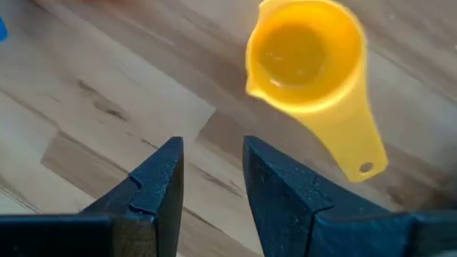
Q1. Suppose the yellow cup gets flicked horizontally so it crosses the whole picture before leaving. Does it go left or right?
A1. left

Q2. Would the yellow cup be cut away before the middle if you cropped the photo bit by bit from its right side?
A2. yes

